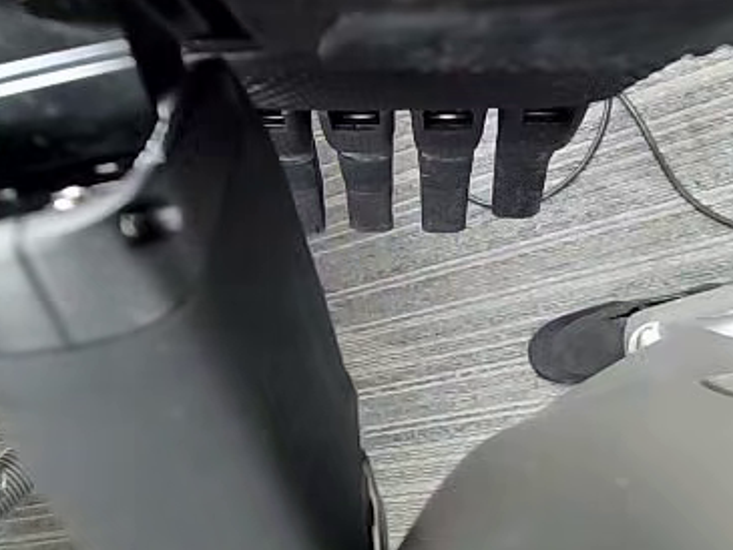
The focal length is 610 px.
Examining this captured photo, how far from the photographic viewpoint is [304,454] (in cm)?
6.8

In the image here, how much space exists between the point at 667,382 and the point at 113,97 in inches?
4.05

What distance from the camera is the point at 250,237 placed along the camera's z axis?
61 mm

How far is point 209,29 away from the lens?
0.204 feet

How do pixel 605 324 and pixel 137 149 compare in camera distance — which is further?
pixel 605 324

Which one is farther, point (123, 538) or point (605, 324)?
point (605, 324)

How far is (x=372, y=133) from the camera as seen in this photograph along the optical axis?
0.139 meters

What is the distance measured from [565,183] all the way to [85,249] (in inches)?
22.95

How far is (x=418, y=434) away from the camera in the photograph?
645mm

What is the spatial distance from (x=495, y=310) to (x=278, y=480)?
0.566 meters

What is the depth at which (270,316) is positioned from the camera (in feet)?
0.209

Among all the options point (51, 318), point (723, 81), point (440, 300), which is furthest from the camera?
point (440, 300)

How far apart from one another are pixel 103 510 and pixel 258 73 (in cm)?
5.4

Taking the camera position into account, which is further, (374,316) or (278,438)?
(374,316)

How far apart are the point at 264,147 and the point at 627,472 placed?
0.065m

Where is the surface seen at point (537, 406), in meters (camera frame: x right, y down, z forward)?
(0.168, 0.130, 0.590)

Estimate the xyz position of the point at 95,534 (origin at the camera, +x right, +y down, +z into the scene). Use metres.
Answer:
(-0.028, 0.027, 0.065)

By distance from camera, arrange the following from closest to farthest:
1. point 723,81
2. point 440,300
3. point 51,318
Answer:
point 51,318 < point 723,81 < point 440,300

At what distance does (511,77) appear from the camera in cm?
8.9

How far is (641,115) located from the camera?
55.1 centimetres

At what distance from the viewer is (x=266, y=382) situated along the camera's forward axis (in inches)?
2.42

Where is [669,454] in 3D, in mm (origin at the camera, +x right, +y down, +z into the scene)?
(45, 27, 87)

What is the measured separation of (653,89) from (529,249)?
0.612ft
